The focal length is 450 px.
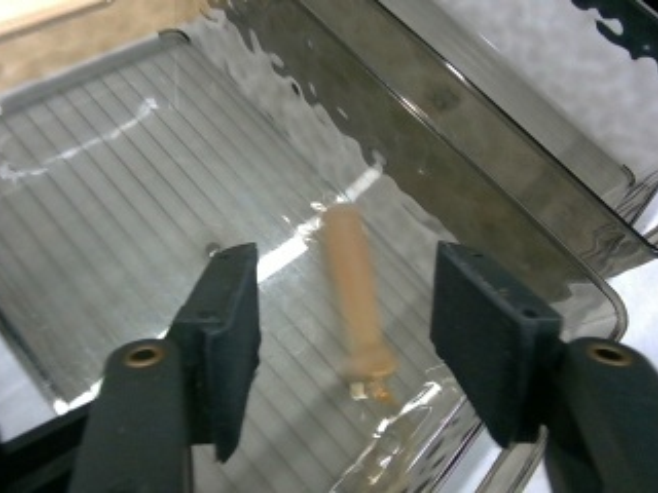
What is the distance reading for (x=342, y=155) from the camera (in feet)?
0.73

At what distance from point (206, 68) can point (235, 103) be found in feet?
0.10

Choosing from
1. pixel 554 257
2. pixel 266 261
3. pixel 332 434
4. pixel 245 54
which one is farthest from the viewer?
pixel 245 54

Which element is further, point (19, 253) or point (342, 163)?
point (342, 163)

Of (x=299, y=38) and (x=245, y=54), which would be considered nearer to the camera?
(x=299, y=38)

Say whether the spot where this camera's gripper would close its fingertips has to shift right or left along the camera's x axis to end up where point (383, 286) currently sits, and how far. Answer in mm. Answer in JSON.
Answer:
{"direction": "right", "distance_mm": 22}

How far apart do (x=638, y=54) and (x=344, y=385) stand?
0.849 ft

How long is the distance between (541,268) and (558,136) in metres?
0.18

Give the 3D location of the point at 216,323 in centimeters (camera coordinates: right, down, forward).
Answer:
(-1.8, 1.3, 7.3)

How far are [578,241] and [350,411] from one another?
12.2 centimetres

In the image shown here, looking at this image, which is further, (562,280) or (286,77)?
(286,77)

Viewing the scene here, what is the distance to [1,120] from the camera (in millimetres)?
205

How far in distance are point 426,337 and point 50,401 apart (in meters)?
0.16

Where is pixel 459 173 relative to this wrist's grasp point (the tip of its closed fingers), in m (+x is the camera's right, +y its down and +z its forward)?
(0.046, -0.036, 0.063)

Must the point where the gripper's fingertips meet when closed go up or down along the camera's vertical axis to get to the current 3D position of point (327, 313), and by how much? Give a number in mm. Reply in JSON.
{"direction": "down", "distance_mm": 24}

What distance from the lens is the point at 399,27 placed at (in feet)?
0.64

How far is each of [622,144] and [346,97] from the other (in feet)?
0.71

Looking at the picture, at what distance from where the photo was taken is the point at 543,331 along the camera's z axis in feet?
0.23

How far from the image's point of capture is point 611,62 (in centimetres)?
28.2

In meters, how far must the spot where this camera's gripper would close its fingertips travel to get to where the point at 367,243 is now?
0.12

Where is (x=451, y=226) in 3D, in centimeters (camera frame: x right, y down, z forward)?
(5.3, -0.8, 19.7)

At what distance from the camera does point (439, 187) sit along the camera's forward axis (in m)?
0.19

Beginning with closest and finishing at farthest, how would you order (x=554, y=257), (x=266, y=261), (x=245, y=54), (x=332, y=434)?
1. (x=554, y=257)
2. (x=332, y=434)
3. (x=266, y=261)
4. (x=245, y=54)

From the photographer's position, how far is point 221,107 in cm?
24.4

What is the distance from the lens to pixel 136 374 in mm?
63

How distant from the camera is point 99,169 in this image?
0.21m

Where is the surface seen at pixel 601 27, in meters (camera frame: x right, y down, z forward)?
(0.165, -0.133, 0.275)
